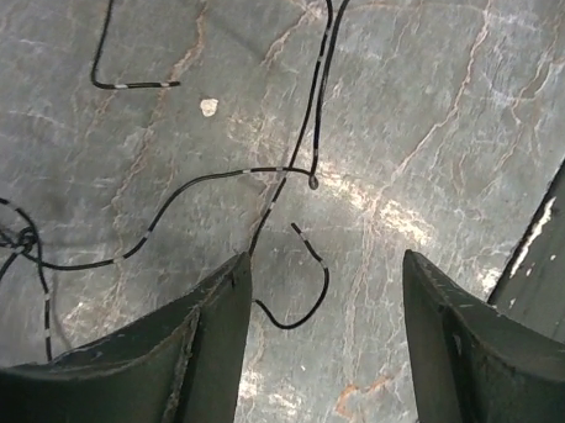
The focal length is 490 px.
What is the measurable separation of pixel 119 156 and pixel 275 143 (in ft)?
0.186

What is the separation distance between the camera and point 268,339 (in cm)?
19.4

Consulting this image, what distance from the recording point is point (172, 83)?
0.589 feet

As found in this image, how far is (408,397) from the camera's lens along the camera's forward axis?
21.0 cm

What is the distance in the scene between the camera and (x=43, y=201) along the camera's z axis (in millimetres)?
174

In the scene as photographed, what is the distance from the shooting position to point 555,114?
21.7 cm

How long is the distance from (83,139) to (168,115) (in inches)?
1.18

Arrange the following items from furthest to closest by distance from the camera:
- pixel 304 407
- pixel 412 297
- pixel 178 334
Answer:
pixel 304 407
pixel 412 297
pixel 178 334

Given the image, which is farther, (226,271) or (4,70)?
(4,70)

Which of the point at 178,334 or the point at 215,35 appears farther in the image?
the point at 215,35

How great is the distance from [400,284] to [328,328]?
36mm

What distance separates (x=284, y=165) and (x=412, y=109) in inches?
2.40

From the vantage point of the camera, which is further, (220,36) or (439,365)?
(220,36)

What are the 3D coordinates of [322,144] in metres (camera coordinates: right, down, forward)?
(0.016, -0.027, 0.193)

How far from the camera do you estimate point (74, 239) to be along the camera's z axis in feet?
0.579

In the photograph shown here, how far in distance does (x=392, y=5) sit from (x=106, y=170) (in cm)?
13.0

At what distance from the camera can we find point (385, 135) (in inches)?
7.83

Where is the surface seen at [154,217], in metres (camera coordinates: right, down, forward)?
(-0.046, 0.002, 0.182)

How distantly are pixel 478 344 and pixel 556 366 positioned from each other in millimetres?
15

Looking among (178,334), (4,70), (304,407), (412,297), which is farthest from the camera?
(304,407)

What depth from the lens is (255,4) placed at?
18.4cm

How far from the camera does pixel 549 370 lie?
0.059 m

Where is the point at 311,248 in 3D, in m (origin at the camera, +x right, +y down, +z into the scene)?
(0.012, 0.015, 0.195)
